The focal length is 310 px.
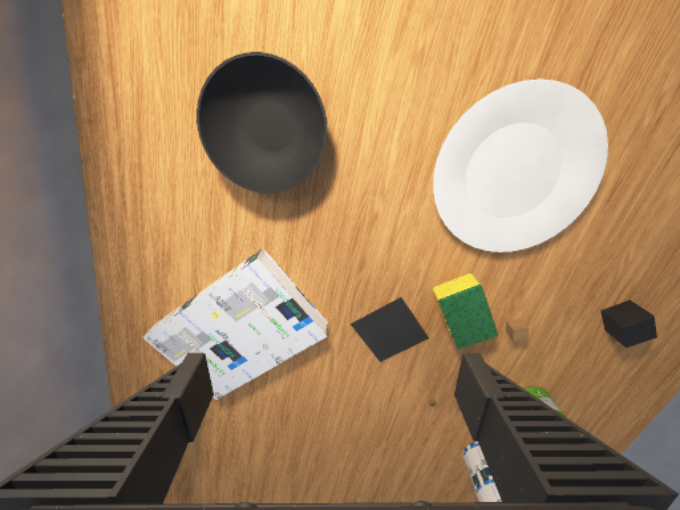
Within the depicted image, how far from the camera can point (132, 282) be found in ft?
1.579

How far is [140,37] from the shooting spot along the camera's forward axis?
1.156 feet

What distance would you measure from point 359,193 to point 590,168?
0.288 m

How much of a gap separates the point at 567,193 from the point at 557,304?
0.596 ft

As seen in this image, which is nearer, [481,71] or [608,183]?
[481,71]

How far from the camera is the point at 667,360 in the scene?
20.83 inches

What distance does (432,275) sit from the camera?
0.470 meters

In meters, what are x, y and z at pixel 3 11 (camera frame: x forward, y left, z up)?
(0.328, 0.351, 0.254)

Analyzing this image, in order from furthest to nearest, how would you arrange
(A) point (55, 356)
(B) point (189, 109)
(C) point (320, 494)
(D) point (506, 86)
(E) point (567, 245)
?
(C) point (320, 494) → (A) point (55, 356) → (E) point (567, 245) → (B) point (189, 109) → (D) point (506, 86)

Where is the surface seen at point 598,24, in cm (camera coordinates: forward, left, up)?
(34.2, -28.1, 25.0)

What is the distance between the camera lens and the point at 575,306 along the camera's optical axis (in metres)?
0.488

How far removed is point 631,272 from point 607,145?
0.211 meters

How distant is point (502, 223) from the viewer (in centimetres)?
42.8

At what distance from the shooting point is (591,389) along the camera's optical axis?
1.831 feet

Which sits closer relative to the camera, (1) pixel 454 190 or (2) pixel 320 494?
(1) pixel 454 190

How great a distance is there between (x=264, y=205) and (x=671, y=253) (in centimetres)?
58.0

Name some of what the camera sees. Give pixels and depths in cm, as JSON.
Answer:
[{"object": "book", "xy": [241, 324], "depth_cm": 46.8}, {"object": "can", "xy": [480, 473], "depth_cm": 56.5}, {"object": "block", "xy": [517, 330], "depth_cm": 48.0}, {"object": "plate", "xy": [521, 165], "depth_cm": 39.9}, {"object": "tile", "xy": [389, 330], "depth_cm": 50.8}, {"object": "bowl", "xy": [262, 122], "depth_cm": 38.3}]

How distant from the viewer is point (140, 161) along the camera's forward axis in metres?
0.407
